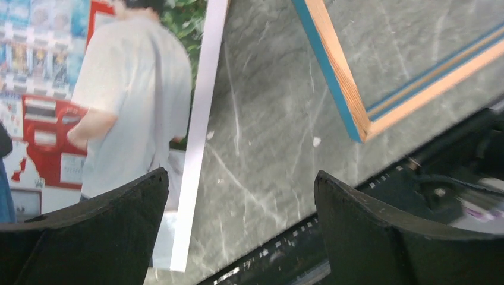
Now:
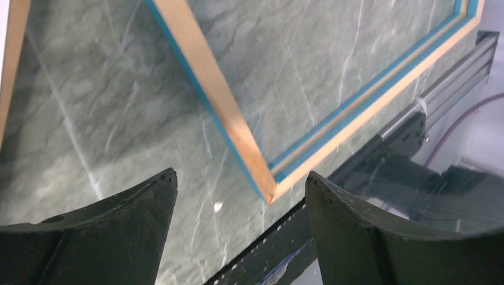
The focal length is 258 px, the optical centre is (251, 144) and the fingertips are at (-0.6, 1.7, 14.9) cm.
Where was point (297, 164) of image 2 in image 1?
[391, 109]
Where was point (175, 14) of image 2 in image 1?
out of view
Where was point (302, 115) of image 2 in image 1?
[396, 68]
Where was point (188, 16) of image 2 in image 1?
out of view
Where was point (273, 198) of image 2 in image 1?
[367, 135]
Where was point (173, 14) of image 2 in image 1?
out of view
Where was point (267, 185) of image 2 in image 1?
[361, 121]
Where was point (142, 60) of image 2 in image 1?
[273, 7]
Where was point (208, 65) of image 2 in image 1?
[320, 9]
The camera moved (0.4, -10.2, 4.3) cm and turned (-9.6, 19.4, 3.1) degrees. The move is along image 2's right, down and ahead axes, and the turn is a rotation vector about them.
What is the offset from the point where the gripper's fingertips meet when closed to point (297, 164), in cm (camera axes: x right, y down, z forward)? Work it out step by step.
Match in image 1: (391, 109)
Lens distortion: small
Without the rotation = (391, 109) rotated by (9.6, -19.4, -3.1) degrees = (292, 65)
Disparity in y = 65 - 164 = -99 px
Pixels from centre = 65 - 144 = -79 px
Depth = (focal length * move down - pixels from centre * move ahead) / disparity = (258 * (-10.2) - (-79) * 4.3) / (-99) = (-2631.6 - (-339.7)) / (-99) = -2291.9 / (-99) = 23.2 cm
Right of the camera = (x - centre x) * depth / focal length = (297 - 251) * 23.2 / 258 = 4.1 cm
Down from the camera = (y - centre y) * depth / focal length = (164 - 144) * 23.2 / 258 = 1.8 cm
Offset = (right, down, depth) - fingertips = (4.1, 1.8, 23.2) - (-0.6, 1.7, 14.9) = (4.7, 0.1, 8.3) cm
If I closed now, would that point be between the fingertips? no
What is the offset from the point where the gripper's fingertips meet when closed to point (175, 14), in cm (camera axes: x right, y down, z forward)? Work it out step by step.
Match in image 1: out of view, so can't triangulate
Depth by eye ≈ 13.8 cm
Right of the camera = (x - centre x) * depth / focal length = (175 - 251) * 13.8 / 258 = -4.1 cm
Down from the camera = (y - centre y) * depth / focal length = (14 - 144) * 13.8 / 258 = -7.0 cm
Offset = (right, down, depth) - fingertips = (-4.1, -7.0, 13.8) - (-0.6, 1.7, 14.9) = (-3.5, -8.7, -1.1) cm
If I closed now, would that point be between the fingertips? no
